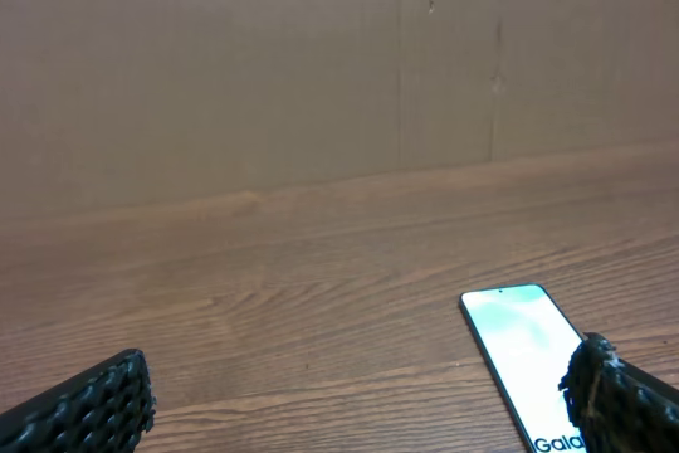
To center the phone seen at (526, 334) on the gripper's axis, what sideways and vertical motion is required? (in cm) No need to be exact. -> right: 14 cm / down: 14 cm
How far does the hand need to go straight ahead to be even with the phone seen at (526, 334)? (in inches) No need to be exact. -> 7 in
